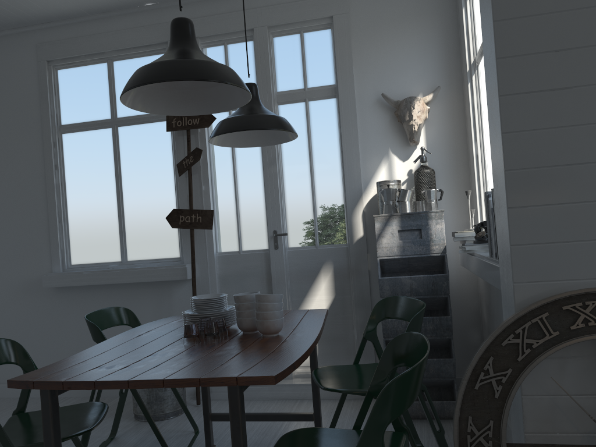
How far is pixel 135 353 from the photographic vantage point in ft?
7.92

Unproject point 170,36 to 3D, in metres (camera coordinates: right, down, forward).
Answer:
(-0.63, -0.98, 2.57)

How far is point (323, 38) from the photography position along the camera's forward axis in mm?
4605

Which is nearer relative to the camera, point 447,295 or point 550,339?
point 550,339

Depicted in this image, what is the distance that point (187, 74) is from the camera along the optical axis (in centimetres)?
230

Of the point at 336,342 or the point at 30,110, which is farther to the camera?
the point at 30,110

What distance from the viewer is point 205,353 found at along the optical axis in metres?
2.29

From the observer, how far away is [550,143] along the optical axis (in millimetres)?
2004

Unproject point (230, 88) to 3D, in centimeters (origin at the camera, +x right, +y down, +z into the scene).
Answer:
(-37, -78, 278)

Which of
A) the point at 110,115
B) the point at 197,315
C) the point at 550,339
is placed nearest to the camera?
the point at 550,339

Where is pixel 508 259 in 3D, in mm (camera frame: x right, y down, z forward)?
(850, 109, 2078)

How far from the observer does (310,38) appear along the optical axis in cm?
463

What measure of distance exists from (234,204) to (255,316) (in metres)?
2.26

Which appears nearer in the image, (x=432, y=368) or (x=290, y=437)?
(x=290, y=437)

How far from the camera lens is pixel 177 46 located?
252cm

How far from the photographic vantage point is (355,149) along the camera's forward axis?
448 cm

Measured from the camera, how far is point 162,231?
16.2 ft

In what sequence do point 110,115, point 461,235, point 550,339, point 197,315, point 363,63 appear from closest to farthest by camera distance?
point 550,339
point 197,315
point 461,235
point 363,63
point 110,115

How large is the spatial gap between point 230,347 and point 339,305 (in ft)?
7.58

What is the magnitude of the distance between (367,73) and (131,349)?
3.11m

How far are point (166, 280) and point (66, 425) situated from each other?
88.0 inches

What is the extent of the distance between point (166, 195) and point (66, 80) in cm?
158

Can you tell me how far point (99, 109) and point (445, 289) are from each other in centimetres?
367
